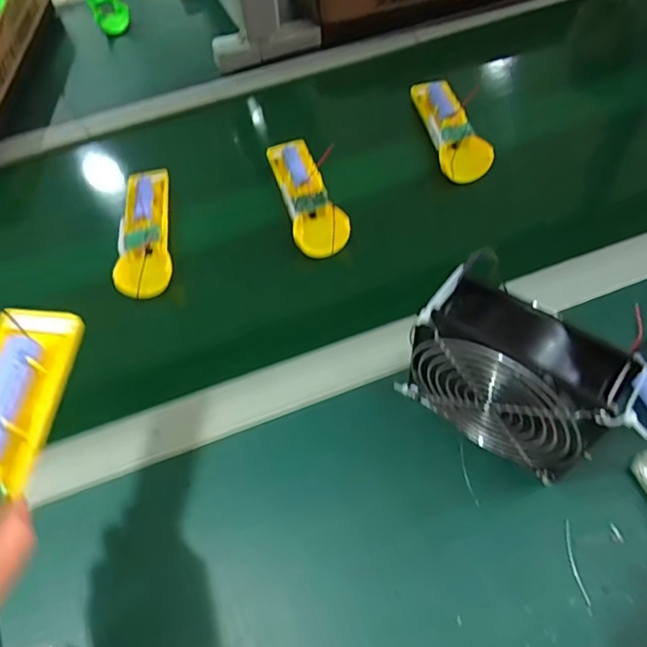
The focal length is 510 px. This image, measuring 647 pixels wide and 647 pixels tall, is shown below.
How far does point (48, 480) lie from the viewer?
0.354 meters

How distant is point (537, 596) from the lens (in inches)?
12.75

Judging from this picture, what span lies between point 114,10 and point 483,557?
2.873ft

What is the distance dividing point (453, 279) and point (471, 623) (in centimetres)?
21.3

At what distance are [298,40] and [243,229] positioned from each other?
39.6 cm

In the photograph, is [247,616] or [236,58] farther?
[236,58]

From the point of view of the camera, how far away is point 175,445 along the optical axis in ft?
1.302

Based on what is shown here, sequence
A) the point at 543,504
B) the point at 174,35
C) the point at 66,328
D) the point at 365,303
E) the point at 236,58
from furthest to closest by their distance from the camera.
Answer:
the point at 365,303
the point at 174,35
the point at 236,58
the point at 543,504
the point at 66,328

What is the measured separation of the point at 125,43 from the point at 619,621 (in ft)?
2.990

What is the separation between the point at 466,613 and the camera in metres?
0.321

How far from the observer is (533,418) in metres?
0.306

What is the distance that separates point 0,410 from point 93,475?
0.406ft

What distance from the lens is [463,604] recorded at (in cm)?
32.3

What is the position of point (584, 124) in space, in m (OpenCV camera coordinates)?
(0.733, -0.557, 1.437)

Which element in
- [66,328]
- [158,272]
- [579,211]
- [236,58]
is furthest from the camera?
[579,211]

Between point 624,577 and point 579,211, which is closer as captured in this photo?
point 624,577

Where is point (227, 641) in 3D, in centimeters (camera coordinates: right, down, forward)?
(-6.0, 20.0, 32.2)

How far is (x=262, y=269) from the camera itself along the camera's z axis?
3.380ft

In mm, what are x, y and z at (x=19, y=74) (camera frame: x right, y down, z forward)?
(-409, -334, 688)

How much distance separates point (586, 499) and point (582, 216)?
1475mm

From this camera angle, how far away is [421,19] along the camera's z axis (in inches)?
28.46

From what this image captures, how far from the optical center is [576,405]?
10.83 inches

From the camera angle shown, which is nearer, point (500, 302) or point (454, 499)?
point (500, 302)
